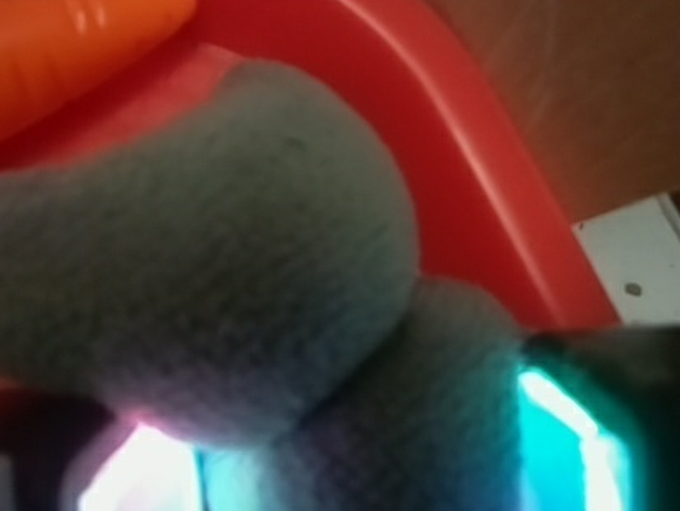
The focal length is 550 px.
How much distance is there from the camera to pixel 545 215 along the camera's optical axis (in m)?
0.072

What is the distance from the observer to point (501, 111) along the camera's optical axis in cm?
7.4

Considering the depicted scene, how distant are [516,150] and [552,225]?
0.44 inches

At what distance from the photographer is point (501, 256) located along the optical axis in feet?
0.241

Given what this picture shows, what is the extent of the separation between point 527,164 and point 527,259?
0.013 meters

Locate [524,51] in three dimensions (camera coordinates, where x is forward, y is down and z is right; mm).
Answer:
(68, -26, 24)

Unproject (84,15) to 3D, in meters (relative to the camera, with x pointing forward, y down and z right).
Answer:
(0.066, -0.030, -0.032)

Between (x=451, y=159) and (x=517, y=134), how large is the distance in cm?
1.0

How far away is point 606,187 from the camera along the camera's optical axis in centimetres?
6.7

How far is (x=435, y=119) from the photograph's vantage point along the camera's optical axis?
0.074 metres

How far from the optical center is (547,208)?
0.238 feet

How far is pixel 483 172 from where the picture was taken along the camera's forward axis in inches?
2.85

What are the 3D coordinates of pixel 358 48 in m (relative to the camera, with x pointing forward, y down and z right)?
(0.076, -0.030, 0.003)

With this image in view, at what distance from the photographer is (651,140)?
59 mm

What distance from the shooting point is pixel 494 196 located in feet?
0.236

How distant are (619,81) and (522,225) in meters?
0.022
